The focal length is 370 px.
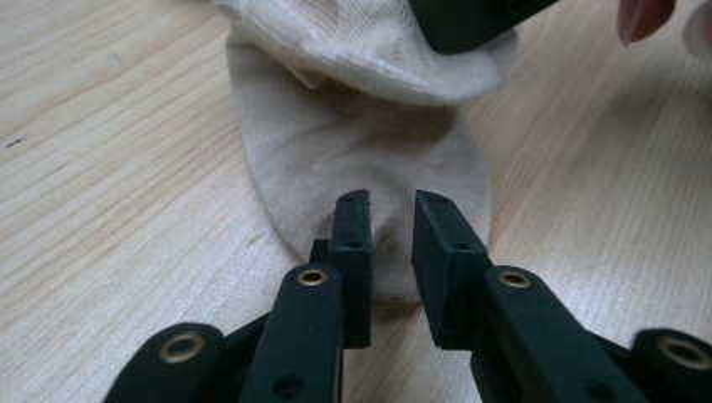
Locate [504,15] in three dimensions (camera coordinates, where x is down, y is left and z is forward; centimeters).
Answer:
(-4.3, -3.4, 8.3)

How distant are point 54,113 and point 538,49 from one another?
20.8cm

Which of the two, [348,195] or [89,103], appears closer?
[348,195]

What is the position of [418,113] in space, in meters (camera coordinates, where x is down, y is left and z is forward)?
(-0.032, -0.023, 0.133)

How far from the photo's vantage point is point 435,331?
76mm

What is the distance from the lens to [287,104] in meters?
0.13

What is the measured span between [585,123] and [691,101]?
0.183ft

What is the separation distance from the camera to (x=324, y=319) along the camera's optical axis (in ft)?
0.18

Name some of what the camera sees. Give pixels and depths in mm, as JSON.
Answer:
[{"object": "cream sock", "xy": [361, 151], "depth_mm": 119}]

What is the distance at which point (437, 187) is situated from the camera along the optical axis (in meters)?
0.11

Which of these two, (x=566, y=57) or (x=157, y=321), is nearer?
(x=157, y=321)

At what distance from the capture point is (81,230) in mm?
115

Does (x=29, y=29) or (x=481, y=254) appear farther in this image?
(x=29, y=29)

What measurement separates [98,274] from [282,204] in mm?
59

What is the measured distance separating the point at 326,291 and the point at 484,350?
0.03m

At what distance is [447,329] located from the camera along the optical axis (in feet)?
0.24

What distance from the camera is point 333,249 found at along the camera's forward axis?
70 mm

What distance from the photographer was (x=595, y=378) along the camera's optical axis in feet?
0.15
